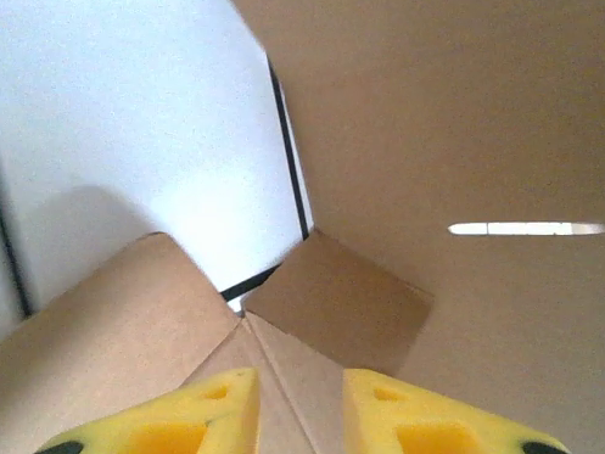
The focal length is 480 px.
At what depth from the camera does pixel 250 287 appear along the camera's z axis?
0.16 metres

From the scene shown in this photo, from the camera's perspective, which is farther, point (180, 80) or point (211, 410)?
point (180, 80)

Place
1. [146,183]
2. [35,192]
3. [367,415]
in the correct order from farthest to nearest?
[146,183]
[35,192]
[367,415]

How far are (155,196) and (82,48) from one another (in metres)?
0.04

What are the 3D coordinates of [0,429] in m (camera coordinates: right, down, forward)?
(-0.064, 0.043, 0.100)

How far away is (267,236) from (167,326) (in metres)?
0.05

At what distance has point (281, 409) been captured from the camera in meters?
0.16

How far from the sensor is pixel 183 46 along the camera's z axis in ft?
0.46

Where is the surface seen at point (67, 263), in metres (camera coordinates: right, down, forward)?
(-0.056, 0.009, 0.112)

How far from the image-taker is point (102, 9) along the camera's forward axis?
0.12 meters

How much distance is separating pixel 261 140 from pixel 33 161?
0.250 ft

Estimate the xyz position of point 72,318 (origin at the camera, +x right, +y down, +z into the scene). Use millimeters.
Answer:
(-54, 22, 113)

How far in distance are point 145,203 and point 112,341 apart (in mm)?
36

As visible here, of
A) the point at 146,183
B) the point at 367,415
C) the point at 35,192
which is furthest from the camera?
the point at 146,183

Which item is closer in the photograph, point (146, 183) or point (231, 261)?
point (146, 183)

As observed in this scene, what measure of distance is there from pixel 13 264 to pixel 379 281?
116mm

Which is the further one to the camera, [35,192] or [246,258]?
[246,258]

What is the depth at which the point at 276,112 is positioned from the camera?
0.17m

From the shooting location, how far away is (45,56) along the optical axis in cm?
10.9

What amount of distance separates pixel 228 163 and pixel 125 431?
9.9 centimetres

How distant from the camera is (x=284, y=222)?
0.17m

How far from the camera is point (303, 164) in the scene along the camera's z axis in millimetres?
181

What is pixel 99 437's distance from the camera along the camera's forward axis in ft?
0.21
